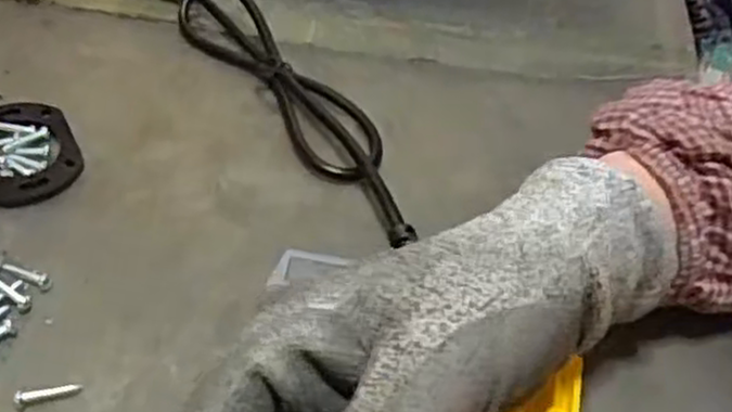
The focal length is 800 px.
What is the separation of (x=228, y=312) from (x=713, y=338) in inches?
7.19

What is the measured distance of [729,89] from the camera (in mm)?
321

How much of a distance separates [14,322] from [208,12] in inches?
8.04

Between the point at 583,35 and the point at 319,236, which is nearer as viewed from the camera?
the point at 319,236

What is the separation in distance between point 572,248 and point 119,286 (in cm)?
17.1

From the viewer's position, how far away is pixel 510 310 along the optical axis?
0.707 ft

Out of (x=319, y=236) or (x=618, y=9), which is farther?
(x=618, y=9)

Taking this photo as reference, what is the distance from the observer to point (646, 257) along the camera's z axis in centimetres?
26.9

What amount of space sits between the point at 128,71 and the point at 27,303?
0.142 meters

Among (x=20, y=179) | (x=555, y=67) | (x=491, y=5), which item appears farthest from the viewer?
(x=491, y=5)

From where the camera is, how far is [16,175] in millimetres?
336

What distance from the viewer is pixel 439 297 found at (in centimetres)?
21.6

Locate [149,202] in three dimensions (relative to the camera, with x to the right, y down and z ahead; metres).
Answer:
(-0.095, -0.002, 0.342)

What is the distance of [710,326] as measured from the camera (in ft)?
1.054

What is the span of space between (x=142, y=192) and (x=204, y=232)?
36 millimetres

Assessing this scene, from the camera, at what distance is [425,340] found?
0.206m

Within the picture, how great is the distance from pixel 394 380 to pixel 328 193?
162mm

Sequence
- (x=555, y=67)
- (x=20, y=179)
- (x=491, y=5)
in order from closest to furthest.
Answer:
1. (x=20, y=179)
2. (x=555, y=67)
3. (x=491, y=5)

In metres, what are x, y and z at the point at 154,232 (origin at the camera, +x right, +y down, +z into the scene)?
(-0.089, 0.011, 0.331)

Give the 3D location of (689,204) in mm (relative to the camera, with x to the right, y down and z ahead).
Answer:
(107, -1, 281)

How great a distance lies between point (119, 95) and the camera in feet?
1.250

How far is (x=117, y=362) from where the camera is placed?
289 millimetres

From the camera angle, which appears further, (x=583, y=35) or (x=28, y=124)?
(x=583, y=35)
